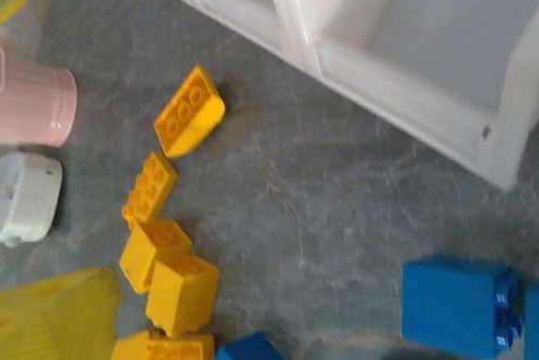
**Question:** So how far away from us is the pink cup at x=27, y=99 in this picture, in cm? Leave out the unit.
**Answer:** 42.0

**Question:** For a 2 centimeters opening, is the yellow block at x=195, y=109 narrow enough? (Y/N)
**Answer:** N

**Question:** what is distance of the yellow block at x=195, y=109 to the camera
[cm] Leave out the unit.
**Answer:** 30.1

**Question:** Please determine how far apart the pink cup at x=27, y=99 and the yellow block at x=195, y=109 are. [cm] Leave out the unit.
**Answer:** 23.8

